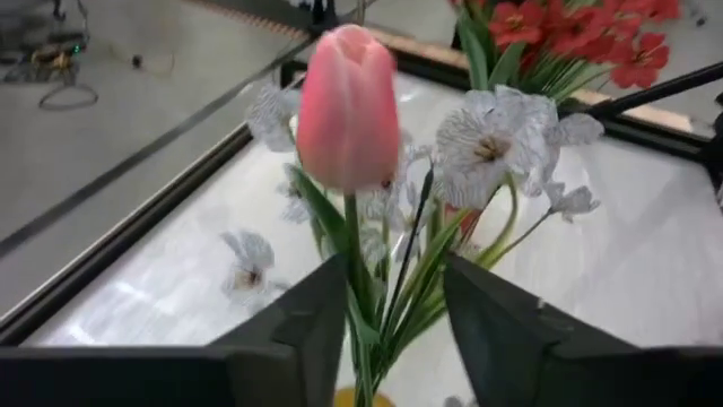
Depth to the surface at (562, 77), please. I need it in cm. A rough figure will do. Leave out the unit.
28
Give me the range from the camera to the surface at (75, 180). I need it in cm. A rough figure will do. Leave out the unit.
170
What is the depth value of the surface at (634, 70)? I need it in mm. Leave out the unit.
238
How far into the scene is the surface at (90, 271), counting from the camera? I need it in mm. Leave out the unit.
407
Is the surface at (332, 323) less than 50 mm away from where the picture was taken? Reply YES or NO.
NO
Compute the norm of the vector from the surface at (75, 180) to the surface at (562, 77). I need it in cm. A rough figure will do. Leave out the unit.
207
